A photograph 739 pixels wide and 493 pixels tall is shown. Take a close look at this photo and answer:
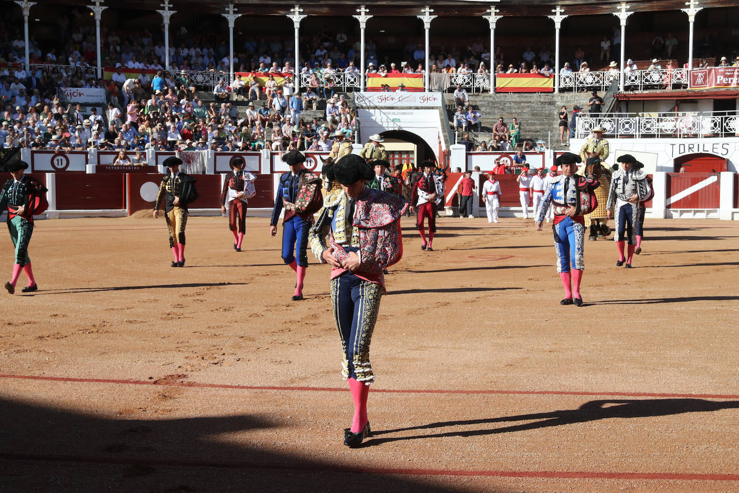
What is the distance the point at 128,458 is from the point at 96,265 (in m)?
9.06

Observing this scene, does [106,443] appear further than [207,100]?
No

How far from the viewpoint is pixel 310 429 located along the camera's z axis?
4.98 meters

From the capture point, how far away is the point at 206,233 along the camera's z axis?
18922mm

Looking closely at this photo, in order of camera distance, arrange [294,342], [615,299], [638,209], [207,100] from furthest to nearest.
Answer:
[207,100], [638,209], [615,299], [294,342]

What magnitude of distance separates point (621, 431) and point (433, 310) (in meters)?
4.19

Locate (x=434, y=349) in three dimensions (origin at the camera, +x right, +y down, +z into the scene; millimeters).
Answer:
(530, 838, 7152)

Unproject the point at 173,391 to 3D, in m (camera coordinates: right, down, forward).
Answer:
(-1.31, 0.96, 5.83)

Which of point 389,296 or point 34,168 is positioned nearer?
point 389,296

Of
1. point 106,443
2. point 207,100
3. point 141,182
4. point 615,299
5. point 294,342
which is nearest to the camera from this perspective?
point 106,443

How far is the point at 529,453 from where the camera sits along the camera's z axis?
4.55 m

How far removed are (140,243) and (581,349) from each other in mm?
11231

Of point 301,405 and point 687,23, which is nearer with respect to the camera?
point 301,405

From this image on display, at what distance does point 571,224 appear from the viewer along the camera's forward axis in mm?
9109

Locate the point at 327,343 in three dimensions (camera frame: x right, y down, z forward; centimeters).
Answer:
(-36, 82, 743)

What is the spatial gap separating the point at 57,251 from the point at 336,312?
1139 centimetres

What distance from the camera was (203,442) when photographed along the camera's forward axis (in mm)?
4742

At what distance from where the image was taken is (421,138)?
110ft

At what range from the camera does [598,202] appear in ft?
56.0

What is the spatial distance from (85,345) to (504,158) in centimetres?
2228

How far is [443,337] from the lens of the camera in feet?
25.0

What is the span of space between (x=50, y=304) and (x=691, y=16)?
103 ft

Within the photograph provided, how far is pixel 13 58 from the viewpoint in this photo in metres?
31.8
